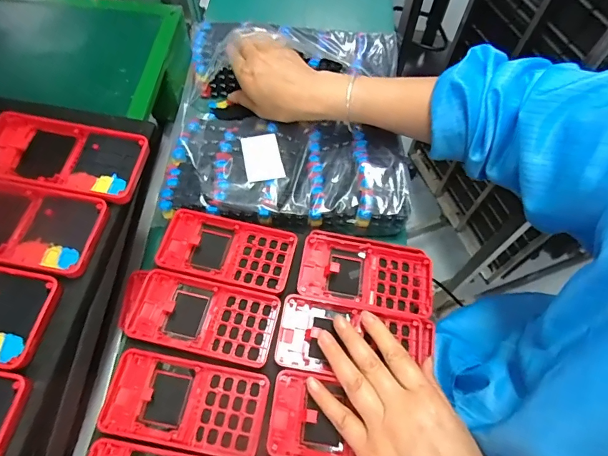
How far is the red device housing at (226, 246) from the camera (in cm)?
38.2
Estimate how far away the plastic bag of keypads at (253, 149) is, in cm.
51.4
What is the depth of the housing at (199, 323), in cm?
35.1
